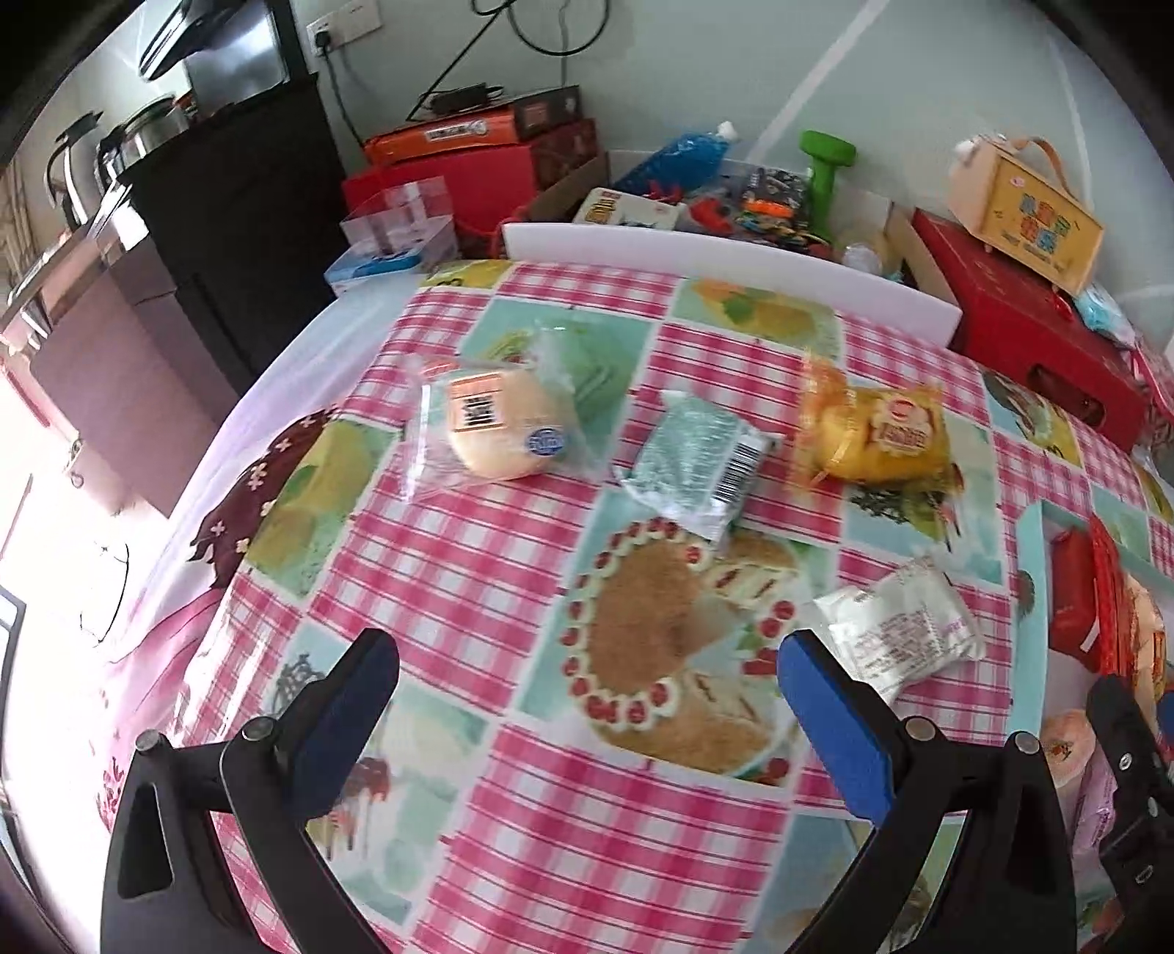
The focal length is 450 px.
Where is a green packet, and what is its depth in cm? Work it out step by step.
Pixel: (694, 462)
Edges: (649, 436), (749, 492)
Span in pixels = sqrt((749 - 649)^2 + (492 - 436)^2) = 115 px
True span: about 5.3 cm
Distance = focal length * true span / span in pixels = 450 * 5.3 / 115 = 20.7 cm
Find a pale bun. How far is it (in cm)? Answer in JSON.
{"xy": [500, 429], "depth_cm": 20.5}
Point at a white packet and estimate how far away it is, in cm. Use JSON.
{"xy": [907, 632], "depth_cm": 15.4}
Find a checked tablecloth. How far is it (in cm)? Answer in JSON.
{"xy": [470, 588], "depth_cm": 20.3}
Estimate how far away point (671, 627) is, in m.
0.187
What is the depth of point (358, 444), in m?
0.256
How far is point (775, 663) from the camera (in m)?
0.172
